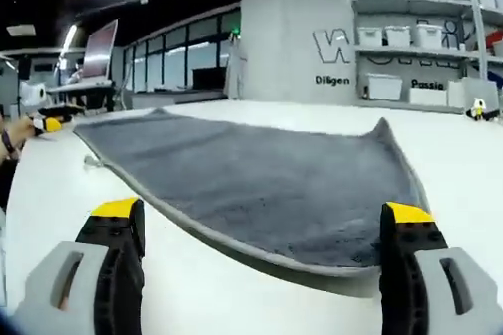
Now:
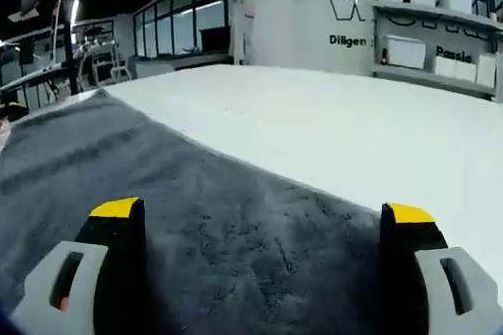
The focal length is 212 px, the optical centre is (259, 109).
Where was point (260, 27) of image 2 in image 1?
[252, 69]
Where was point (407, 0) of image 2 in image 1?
[385, 43]
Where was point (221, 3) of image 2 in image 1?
[213, 45]
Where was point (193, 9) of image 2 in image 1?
[185, 48]
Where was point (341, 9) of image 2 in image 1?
[327, 53]
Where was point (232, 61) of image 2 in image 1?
[226, 100]
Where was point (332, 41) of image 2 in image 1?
[318, 81]
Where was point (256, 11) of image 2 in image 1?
[249, 54]
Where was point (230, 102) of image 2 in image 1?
[278, 119]
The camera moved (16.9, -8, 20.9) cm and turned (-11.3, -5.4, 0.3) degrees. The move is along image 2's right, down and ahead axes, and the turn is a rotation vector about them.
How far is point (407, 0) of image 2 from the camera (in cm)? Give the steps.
Same point in image 1: (385, 43)
Lens distortion: too large to triangulate
Estimated depth ≈ 139.5 cm
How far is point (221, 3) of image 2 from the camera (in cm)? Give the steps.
Same point in image 1: (213, 45)
Lens distortion: too large to triangulate
Estimated depth ≈ 383.0 cm
